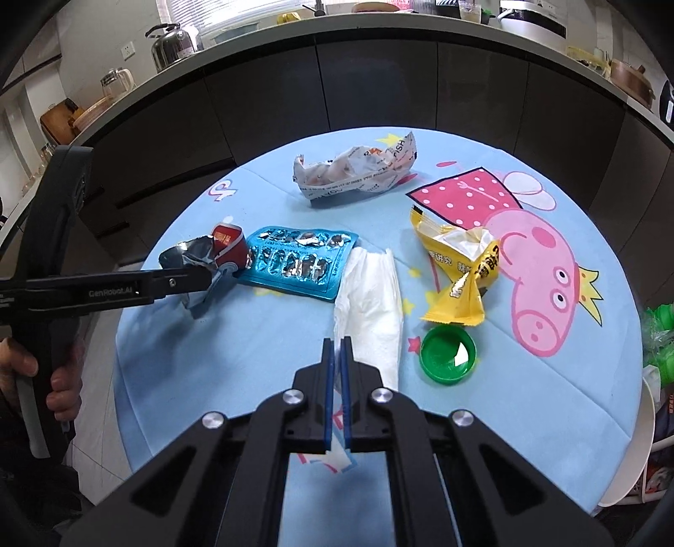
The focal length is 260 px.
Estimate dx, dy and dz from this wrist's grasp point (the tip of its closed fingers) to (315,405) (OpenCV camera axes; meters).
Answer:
(-0.008, 0.005, -0.051)

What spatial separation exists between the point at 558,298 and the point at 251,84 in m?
0.833

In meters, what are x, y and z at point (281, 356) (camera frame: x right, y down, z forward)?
(-0.039, 0.053, 0.170)

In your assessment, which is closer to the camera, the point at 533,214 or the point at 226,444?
the point at 226,444

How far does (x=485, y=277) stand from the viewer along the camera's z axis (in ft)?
0.485

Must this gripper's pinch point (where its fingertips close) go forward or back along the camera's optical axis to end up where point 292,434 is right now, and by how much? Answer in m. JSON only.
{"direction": "back", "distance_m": 0.063}

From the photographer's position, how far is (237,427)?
0.225 ft

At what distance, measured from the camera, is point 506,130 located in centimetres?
65.4

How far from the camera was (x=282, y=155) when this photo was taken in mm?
346

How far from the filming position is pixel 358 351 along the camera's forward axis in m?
0.153

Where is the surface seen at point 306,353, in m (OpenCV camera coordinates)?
(-0.021, 0.050, 0.170)

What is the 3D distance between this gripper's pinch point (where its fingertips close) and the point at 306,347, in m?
0.049

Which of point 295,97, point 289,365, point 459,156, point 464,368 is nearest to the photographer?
point 464,368

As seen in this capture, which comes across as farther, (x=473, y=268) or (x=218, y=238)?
(x=218, y=238)

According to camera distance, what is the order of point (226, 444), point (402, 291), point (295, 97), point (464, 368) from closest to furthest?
point (226, 444) → point (464, 368) → point (402, 291) → point (295, 97)

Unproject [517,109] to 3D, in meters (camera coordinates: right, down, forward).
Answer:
(0.613, -0.584, 0.578)

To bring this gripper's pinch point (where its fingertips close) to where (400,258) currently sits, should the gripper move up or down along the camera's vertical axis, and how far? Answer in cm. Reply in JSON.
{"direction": "up", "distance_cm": 5.4}

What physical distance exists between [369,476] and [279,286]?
0.491 feet

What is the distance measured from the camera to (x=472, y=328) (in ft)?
0.529

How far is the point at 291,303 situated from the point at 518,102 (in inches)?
37.90

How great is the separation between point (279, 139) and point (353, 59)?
345 mm

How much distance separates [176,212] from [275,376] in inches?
41.95

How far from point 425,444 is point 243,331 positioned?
16.1 cm

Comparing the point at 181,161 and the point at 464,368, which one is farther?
the point at 181,161

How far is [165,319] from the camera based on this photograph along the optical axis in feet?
0.659

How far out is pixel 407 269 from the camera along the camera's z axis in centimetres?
19.9

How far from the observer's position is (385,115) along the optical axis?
2.185 feet
